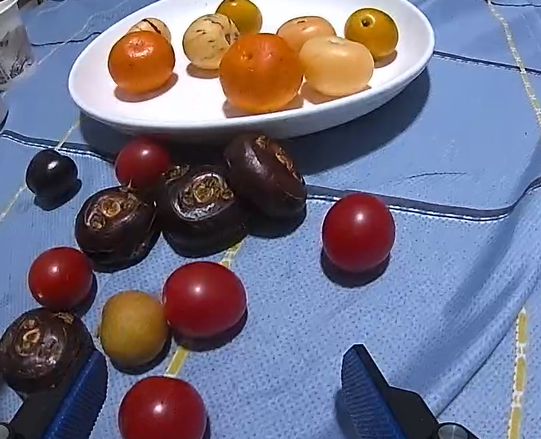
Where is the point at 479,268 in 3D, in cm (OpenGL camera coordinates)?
(8.9, -1.9, -15.9)

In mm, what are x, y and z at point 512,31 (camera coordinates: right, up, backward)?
(231, 178, -313)

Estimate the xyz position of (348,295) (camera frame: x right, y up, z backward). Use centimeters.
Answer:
(3.2, -3.0, -16.4)

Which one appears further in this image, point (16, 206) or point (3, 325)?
point (16, 206)

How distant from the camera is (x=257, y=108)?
21.9 cm

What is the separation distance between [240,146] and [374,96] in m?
0.072

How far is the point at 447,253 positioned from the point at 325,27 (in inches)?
6.57

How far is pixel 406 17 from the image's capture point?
10.64 inches

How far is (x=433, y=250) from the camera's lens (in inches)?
6.83

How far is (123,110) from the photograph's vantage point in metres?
0.259

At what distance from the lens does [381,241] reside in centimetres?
15.6

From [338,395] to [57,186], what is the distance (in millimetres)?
180

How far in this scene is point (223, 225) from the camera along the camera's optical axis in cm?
17.7

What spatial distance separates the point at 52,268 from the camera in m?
0.160

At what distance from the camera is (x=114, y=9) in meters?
0.468

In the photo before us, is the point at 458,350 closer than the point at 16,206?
Yes

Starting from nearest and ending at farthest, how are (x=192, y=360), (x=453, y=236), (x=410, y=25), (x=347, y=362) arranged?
(x=347, y=362) → (x=192, y=360) → (x=453, y=236) → (x=410, y=25)

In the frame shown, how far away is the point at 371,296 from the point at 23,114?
0.316 m

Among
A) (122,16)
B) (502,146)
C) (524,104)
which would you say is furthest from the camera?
(122,16)

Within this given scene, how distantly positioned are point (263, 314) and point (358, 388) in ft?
0.215

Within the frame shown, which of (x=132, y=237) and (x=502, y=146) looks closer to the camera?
(x=132, y=237)

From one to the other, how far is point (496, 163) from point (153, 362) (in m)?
0.200

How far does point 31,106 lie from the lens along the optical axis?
312mm
